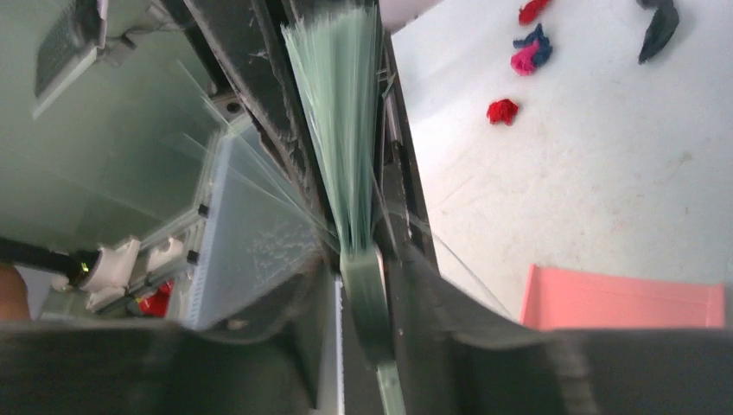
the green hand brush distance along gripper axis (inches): 0.7
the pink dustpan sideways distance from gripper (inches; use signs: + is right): +7.6
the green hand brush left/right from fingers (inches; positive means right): -0.3
